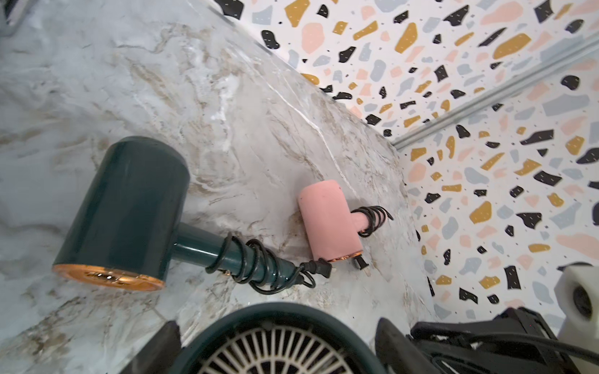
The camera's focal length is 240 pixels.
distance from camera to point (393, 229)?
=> Looks like 63.6 cm.
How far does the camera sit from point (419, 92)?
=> Depth: 69.1 cm.
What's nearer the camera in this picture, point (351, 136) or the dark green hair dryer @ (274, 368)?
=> The dark green hair dryer @ (274, 368) is closer to the camera.
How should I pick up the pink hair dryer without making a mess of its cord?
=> Grip it gently around its body and keep the wrapped cord from catching or unwinding.
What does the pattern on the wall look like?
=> It has a terrazzo look, with irregular black, mustard, pink and grey chips scattered over a white background.
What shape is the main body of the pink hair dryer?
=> A short cylinder
